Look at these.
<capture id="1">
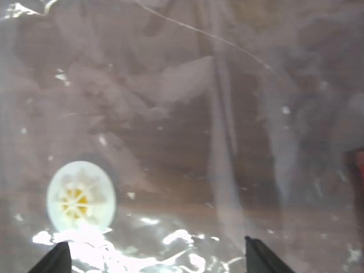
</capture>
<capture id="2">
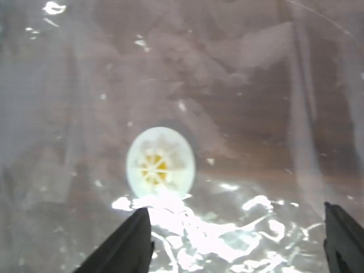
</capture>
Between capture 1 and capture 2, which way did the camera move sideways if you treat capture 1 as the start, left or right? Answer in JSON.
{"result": "left"}
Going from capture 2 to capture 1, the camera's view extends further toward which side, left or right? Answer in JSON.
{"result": "right"}
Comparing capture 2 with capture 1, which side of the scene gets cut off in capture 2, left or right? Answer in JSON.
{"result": "right"}
